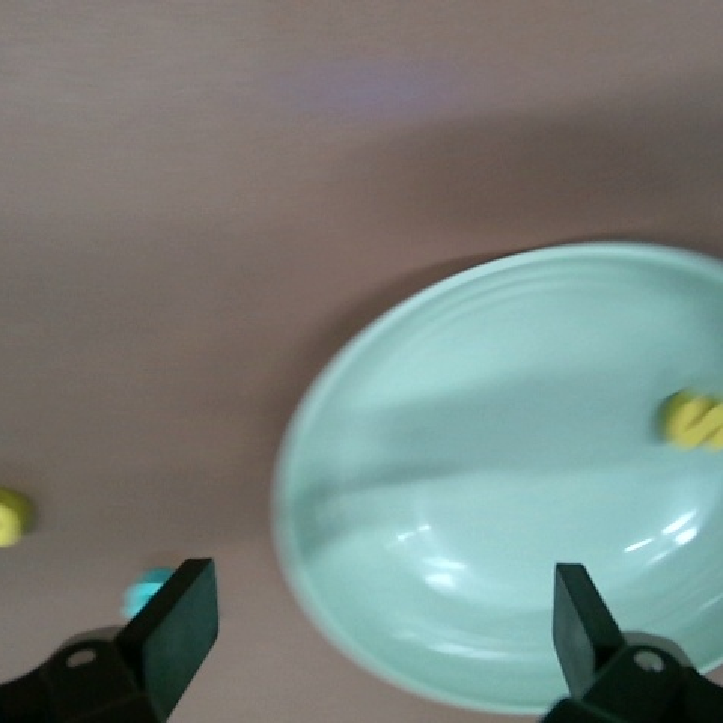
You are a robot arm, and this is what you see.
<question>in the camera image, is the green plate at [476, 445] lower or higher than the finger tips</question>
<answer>The green plate at [476, 445] is higher in the camera image.</answer>
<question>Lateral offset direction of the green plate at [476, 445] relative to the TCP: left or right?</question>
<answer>I'd say right.</answer>
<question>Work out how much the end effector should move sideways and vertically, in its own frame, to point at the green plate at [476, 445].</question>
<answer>Go 29 mm to the right and 24 mm up.</answer>
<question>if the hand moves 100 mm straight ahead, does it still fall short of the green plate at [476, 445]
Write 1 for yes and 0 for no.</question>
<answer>0</answer>
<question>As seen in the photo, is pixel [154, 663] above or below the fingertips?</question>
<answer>Pixel [154, 663] appears below the fingertips in the photo.</answer>
